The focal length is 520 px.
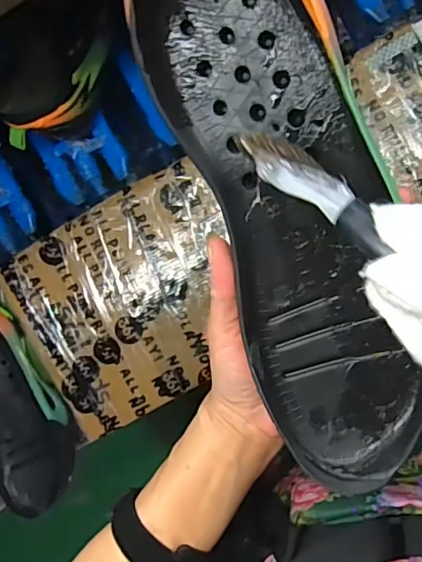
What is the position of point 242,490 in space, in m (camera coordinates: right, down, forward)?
(0.021, 0.131, 0.325)

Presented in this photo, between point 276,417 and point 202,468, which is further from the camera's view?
point 202,468

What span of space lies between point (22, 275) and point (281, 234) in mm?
466

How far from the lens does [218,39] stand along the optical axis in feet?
0.782

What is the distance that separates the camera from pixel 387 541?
12.73 inches

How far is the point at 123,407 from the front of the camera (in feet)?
2.110

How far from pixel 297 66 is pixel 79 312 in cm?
47.3

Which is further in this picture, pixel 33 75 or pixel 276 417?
pixel 33 75

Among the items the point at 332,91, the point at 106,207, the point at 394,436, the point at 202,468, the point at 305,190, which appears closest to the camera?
the point at 305,190

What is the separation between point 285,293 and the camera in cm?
27.5

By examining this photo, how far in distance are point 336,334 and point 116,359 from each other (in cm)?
41.0

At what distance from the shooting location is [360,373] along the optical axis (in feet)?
0.907

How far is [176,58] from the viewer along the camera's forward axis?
24.0 centimetres

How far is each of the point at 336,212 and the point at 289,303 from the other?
0.084 metres

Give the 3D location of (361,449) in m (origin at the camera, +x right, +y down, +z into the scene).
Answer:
(0.084, 0.093, 0.277)

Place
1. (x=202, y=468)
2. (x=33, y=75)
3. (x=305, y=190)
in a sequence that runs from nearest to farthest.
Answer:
(x=305, y=190), (x=202, y=468), (x=33, y=75)

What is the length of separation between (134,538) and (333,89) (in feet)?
0.953

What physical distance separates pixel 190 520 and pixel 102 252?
1.227 feet

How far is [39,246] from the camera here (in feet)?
2.100

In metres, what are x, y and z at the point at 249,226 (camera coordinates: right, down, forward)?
(0.021, -0.028, 0.262)

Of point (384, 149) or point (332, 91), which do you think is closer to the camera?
point (332, 91)

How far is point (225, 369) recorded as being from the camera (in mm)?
298

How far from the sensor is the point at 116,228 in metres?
0.621
